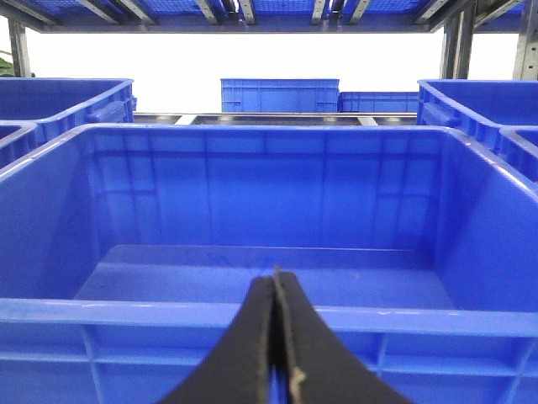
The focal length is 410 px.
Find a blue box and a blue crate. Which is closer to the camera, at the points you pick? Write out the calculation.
Blue box: at (135, 246), depth ≈ 53.5 cm
Blue crate: at (244, 94), depth ≈ 151.3 cm
Comparison: 53.5 < 151.3
Closer: blue box
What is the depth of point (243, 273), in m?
0.483
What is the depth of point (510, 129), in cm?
47.3
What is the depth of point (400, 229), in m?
0.514
